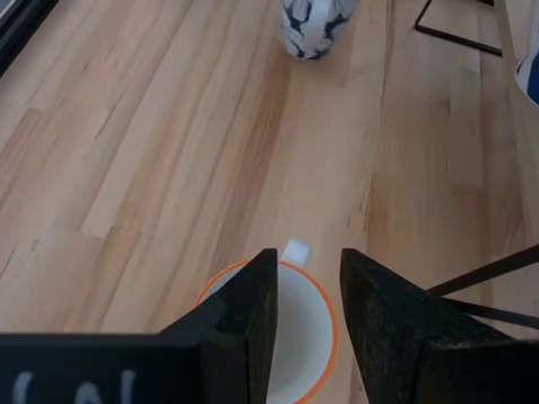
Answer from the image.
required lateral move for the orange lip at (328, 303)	right
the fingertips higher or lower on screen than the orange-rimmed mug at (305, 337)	higher
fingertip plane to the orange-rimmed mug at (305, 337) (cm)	7.9
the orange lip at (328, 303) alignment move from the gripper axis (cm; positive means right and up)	(1.7, -7.4)
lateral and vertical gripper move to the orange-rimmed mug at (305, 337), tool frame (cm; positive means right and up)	(0.4, -9.1)
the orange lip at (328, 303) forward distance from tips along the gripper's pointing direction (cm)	8.9
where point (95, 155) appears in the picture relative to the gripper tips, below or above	above
